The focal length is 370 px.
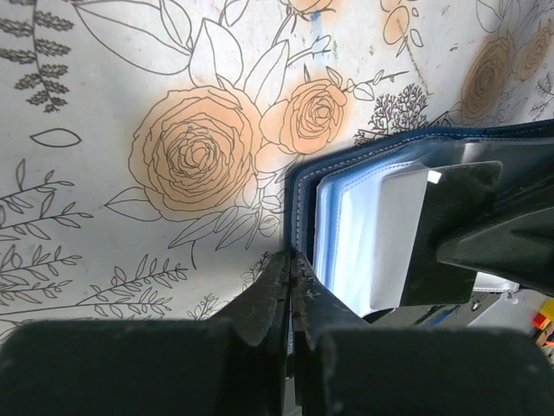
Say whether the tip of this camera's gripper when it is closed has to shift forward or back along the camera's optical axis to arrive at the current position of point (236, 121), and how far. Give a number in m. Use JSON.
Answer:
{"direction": "back", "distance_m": 0.040}

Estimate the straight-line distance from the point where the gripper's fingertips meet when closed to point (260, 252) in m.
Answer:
0.01

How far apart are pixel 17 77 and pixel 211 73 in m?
0.04

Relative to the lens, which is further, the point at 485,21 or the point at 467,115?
the point at 467,115

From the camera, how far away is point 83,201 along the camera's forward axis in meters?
0.10

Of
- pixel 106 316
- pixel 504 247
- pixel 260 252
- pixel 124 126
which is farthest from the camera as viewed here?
pixel 504 247

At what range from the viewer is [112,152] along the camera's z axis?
0.308ft

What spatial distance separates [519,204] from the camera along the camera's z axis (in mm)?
156

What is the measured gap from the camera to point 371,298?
185 mm

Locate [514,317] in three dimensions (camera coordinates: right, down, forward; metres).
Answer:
(0.339, 0.156, 0.509)

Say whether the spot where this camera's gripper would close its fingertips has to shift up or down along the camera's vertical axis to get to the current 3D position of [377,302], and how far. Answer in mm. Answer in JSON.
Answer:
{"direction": "down", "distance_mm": 28}

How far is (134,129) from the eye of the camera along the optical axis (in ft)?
0.31

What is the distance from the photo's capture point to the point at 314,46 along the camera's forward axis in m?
0.11

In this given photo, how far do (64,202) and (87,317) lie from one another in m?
0.04

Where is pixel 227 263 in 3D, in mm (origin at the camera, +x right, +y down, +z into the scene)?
(-18, 20, 135)

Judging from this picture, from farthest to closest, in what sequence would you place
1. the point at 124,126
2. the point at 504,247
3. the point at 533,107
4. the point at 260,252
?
the point at 533,107, the point at 504,247, the point at 260,252, the point at 124,126

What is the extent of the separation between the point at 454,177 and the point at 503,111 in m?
0.07

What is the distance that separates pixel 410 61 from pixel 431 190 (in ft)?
0.18

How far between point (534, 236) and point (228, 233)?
0.436 feet

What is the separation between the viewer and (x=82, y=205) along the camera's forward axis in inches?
3.78

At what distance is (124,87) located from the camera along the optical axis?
3.47 inches

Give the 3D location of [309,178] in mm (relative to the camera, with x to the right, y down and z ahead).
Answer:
(12, -11, 135)

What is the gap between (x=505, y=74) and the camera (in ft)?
0.60

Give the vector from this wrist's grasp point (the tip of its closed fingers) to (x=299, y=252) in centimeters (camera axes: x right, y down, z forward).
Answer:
(0.4, -0.3, -0.7)

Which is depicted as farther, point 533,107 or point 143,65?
point 533,107

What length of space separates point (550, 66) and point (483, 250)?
0.12 metres

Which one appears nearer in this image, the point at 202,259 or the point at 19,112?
the point at 19,112
